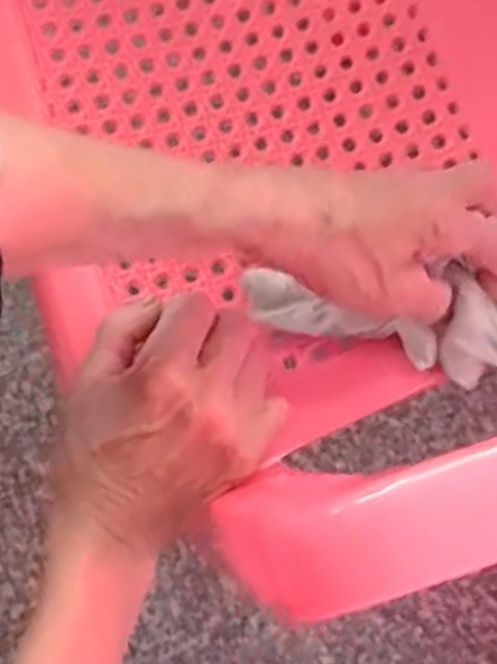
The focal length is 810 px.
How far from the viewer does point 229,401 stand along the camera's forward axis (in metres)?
0.361

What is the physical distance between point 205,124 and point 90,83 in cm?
7.0

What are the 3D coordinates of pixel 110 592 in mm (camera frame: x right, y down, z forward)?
(-61, 112, 347)

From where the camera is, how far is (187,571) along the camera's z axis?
2.298ft

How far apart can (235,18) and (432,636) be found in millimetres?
536

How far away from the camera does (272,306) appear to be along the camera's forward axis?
426 mm

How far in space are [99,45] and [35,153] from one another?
0.217m

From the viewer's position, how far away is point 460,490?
9.25 inches

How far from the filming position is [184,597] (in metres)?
0.697

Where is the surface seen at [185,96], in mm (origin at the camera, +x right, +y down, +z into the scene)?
(-38, -137, 465)

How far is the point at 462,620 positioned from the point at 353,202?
51.0 centimetres

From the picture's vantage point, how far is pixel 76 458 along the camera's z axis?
1.160 ft

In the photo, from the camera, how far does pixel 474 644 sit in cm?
72.4

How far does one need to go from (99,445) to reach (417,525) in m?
0.164

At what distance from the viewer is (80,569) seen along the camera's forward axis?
34.5 cm

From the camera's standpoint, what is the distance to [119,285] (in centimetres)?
42.3

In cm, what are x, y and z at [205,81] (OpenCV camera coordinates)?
(-2.6, -14.7, 47.0)
